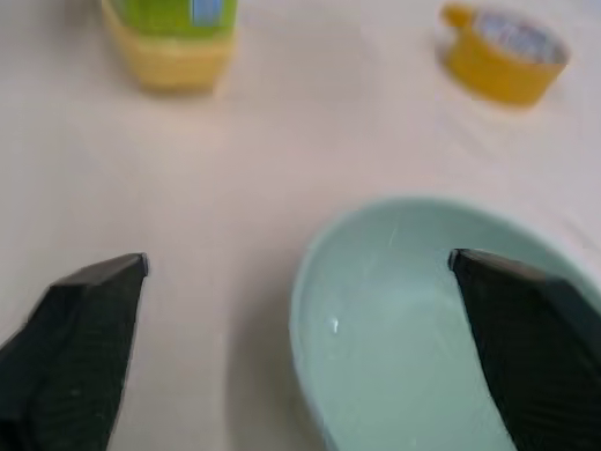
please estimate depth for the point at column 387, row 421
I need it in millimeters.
about 170 millimeters
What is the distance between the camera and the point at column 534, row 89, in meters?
about 0.350 meters
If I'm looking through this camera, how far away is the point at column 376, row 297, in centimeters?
about 20.0 centimeters
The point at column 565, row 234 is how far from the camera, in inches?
about 11.1 inches
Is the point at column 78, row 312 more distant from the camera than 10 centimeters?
nope
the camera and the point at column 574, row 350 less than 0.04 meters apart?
nope
